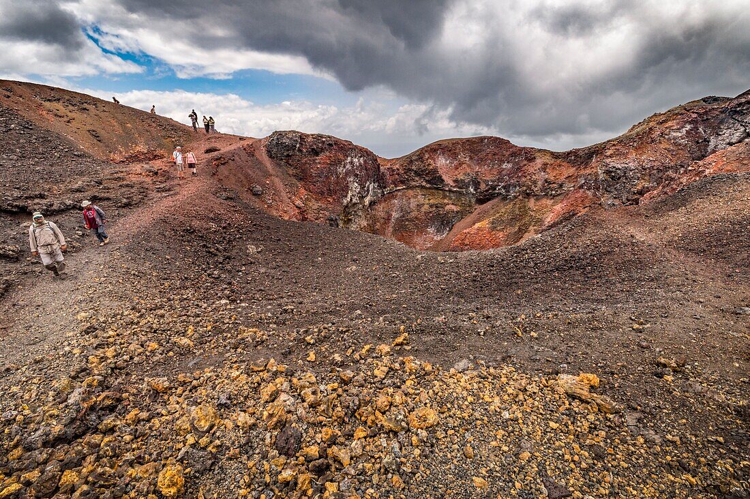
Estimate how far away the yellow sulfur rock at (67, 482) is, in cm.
389.3
